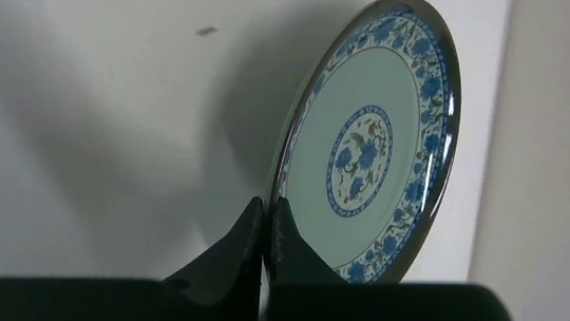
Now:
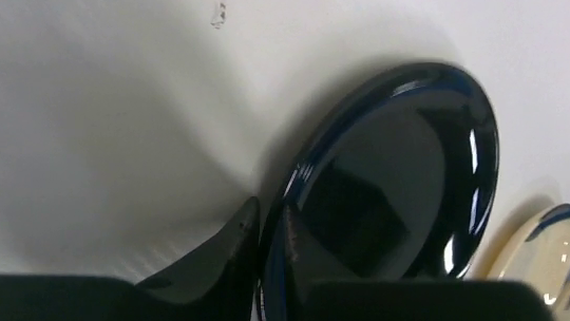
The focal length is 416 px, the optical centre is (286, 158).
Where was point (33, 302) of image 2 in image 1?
on the gripper
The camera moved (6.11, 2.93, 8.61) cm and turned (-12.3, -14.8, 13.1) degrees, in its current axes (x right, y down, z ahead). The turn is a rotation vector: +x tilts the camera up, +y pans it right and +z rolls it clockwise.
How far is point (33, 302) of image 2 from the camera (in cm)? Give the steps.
Match in image 1: it moves with the camera, so can't triangulate
Depth by eye ≈ 3.3 cm
